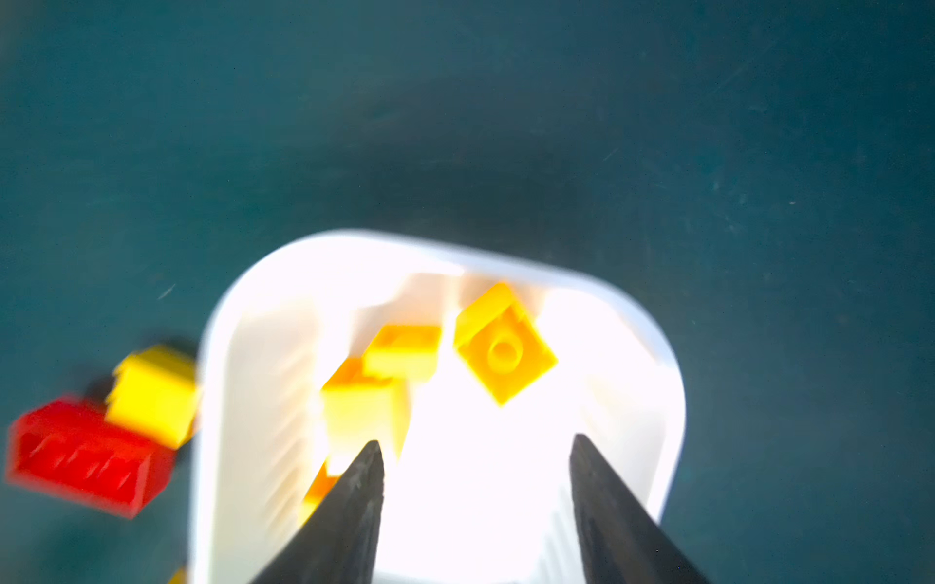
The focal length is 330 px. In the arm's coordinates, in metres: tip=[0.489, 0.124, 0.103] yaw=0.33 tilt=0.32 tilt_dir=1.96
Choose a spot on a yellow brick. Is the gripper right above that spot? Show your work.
Yellow brick: at (503, 346)
Going straight down, the gripper lands at: (469, 345)
Error right in the picture ≈ 0.015 m
Error up in the picture ≈ 0.016 m
Picture right, in the arm's axes = (cos(yaw), sin(yaw)) = (cos(0.33), sin(0.33)) = (0.946, 0.324)
Picture up, in the arm's axes = (-sin(yaw), cos(yaw)) = (-0.324, 0.946)
Move = error right × picture right + error up × picture up = 0.015 × (0.946, 0.324) + 0.016 × (-0.324, 0.946) = (0.009, 0.020) m
New position = tip + move = (0.489, 0.124) + (0.009, 0.020) = (0.498, 0.144) m
Length of the move = √(0.009² + 0.020²) = 0.022 m
Lined up (within 0.02 m)? 0.022 ≥ 0.02, so no
